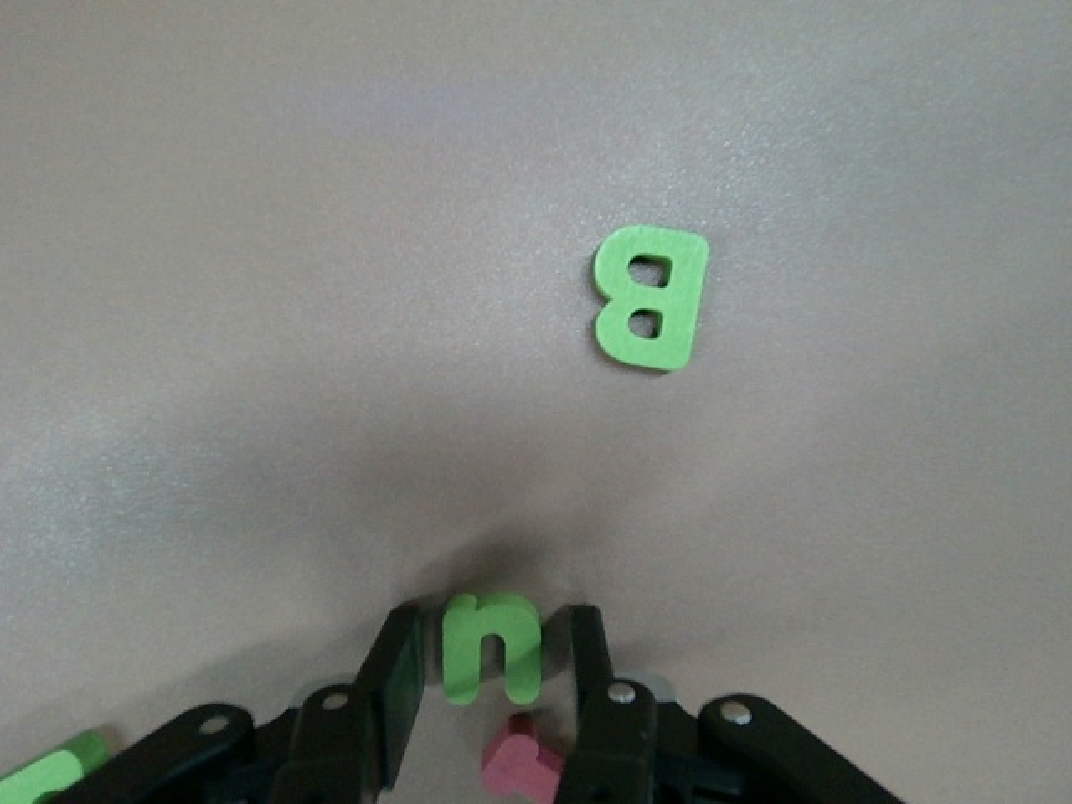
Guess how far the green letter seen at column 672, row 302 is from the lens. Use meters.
Depth: 0.145 meters.
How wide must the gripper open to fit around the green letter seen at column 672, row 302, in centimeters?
Around 2.3 centimeters across.
